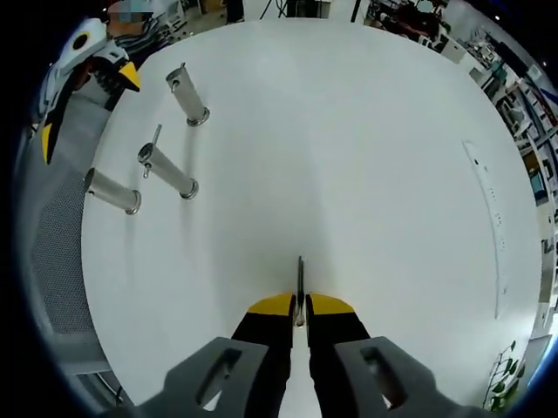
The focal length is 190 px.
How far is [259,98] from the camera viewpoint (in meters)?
0.167

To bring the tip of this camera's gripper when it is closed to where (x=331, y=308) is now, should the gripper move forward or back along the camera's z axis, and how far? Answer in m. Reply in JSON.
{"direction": "back", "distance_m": 0.039}

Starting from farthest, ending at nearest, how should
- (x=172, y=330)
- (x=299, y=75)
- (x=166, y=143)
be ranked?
(x=299, y=75)
(x=166, y=143)
(x=172, y=330)

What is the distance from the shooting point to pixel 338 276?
12.5 centimetres

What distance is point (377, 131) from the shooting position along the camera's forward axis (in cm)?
16.0

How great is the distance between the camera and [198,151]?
5.85 inches

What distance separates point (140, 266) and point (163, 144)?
124 millimetres

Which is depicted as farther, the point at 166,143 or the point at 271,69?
the point at 271,69

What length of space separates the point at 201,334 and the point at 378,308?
5.56 inches

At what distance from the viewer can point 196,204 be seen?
0.446 ft

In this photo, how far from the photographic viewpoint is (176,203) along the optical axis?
0.136 metres

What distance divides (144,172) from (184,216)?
59mm

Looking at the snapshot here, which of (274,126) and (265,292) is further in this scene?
(274,126)

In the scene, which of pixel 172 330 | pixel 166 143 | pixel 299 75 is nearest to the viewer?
pixel 172 330

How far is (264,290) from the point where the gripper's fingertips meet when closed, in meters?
0.024

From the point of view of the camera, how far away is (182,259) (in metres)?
0.124

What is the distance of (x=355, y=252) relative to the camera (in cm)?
13.0

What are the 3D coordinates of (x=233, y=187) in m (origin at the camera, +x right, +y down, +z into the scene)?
(-0.045, -0.020, 0.140)

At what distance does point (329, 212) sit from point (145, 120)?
0.254m

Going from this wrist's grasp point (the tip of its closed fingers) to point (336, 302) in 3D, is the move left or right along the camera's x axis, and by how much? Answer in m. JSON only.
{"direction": "right", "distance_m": 0.022}

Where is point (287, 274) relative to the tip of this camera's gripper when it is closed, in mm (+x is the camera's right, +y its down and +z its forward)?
(-6, -18, 0)

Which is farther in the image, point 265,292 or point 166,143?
point 166,143

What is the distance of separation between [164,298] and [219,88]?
0.754 ft

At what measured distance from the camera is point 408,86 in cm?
19.3

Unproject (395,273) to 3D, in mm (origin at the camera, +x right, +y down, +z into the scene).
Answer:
(84, 49, 126)

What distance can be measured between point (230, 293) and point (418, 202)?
177 mm

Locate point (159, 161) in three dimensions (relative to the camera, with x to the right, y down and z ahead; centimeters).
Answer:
(-8.0, -3.1, 8.8)
